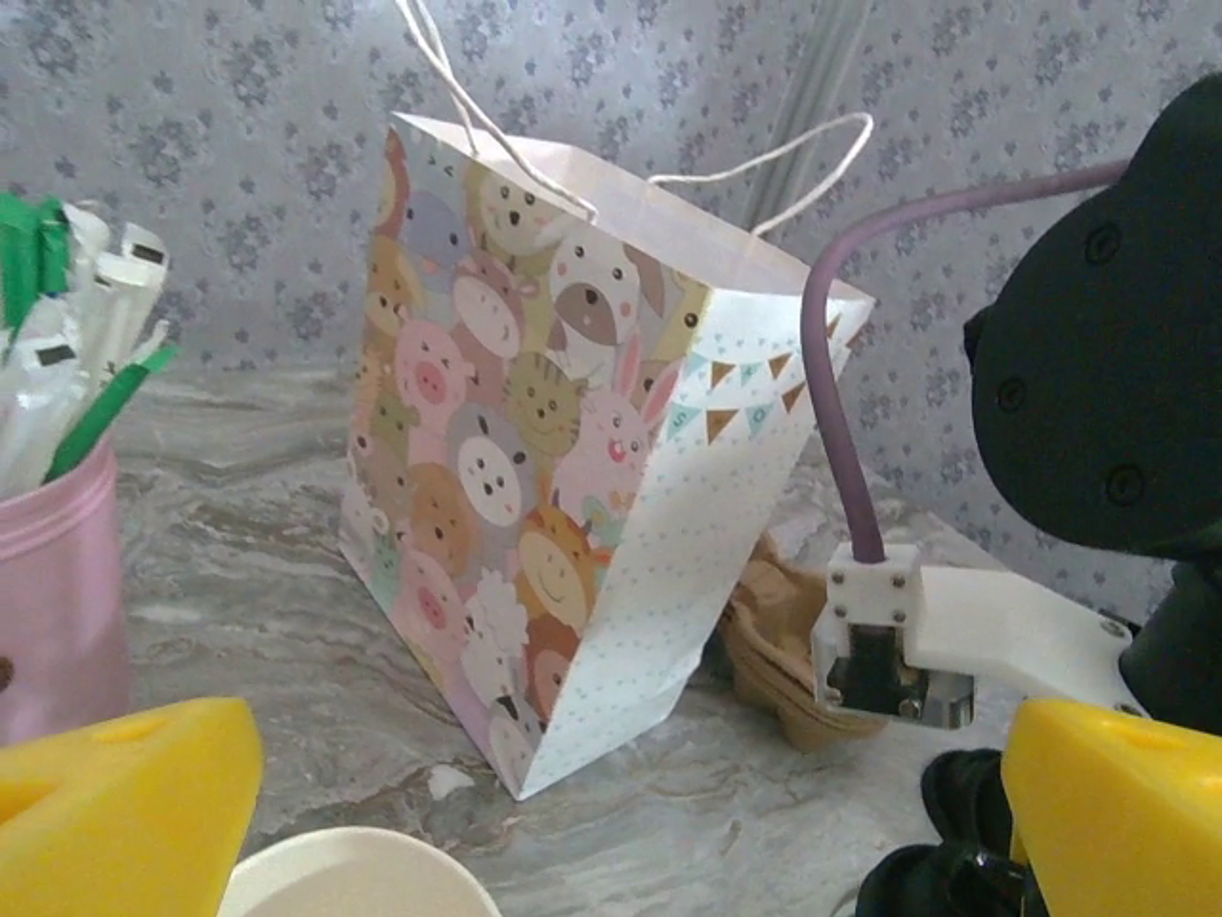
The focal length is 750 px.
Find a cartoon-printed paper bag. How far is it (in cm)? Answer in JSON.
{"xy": [583, 425], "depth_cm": 29.7}
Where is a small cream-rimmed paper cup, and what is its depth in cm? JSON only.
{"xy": [337, 870], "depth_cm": 20.9}
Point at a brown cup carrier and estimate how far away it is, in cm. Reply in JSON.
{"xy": [774, 606], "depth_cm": 47.0}
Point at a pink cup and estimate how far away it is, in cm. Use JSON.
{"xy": [65, 663], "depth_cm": 28.3}
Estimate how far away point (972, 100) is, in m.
0.76
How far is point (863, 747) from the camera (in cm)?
46.7
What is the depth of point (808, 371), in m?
0.19
